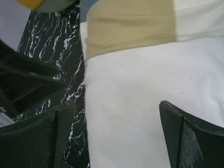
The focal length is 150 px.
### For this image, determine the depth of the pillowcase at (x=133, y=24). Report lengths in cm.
roughly 22.0 cm

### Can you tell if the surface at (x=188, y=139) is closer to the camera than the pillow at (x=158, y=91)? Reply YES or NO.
YES

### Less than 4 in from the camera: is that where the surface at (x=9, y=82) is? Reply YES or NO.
NO

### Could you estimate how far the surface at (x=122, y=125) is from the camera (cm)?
roughly 21.7 cm

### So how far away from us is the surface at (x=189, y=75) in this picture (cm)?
roughly 19.5 cm

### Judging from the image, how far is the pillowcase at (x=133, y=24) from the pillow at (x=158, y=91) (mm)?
roughly 103 mm

